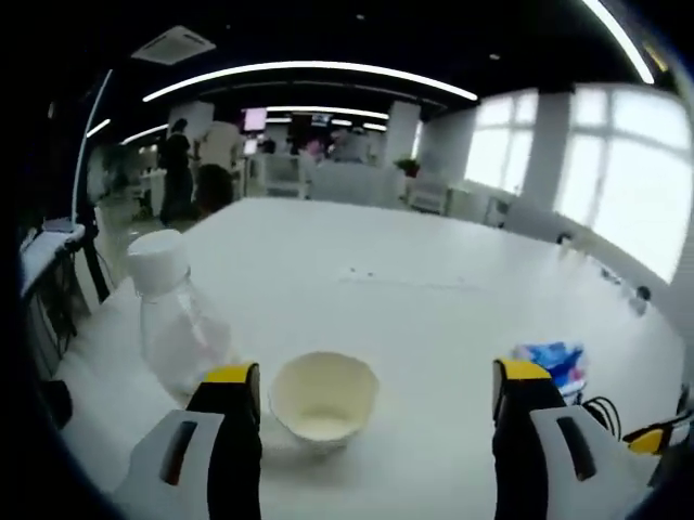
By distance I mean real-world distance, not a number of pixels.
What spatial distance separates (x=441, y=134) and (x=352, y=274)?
18.321 ft

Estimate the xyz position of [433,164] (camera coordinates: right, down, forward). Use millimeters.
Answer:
(1555, -2518, 5122)

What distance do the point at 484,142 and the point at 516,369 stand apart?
4.358m

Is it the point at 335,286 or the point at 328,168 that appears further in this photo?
the point at 328,168

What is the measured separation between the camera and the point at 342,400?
16.5 cm

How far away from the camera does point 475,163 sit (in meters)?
3.567

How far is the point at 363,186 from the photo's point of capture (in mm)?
1253

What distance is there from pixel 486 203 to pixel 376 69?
2.899 meters

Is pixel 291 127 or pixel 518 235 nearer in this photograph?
pixel 518 235

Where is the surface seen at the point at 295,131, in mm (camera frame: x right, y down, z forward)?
(-1010, -1836, 2630)

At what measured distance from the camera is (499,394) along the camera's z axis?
7.7 cm

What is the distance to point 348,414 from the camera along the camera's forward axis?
0.172 meters

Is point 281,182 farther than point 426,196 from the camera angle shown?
No

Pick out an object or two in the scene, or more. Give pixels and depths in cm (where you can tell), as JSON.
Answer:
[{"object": "matt white cap", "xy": [158, 260]}, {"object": "bowl", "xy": [323, 395], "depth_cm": 16.6}, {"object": "bottle", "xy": [179, 320], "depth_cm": 7.7}, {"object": "tabletop", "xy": [434, 271], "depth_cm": 49.4}]

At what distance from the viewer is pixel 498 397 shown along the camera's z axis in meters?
0.078

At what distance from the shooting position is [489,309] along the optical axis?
15.13 inches

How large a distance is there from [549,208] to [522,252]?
82.94 inches

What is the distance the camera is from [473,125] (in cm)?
352.1
